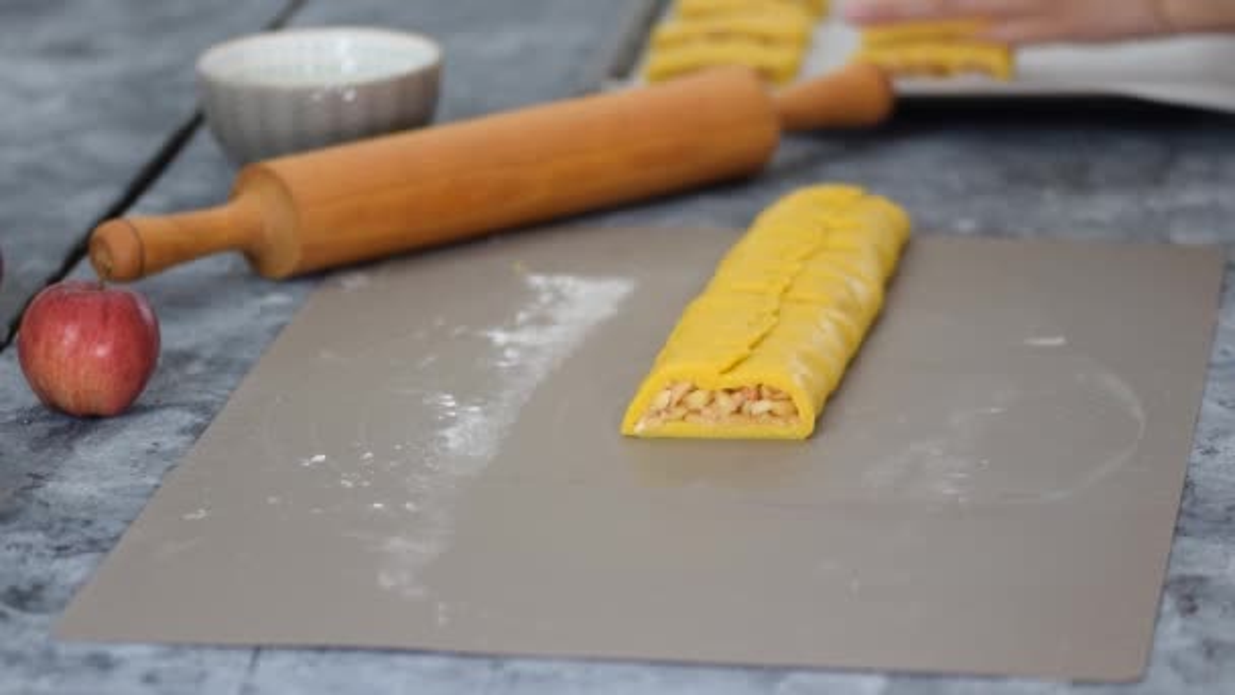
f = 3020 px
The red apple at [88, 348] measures 0.07 m across.
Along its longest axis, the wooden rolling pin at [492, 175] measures 0.46 m.
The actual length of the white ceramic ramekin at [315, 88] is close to 0.14 m.
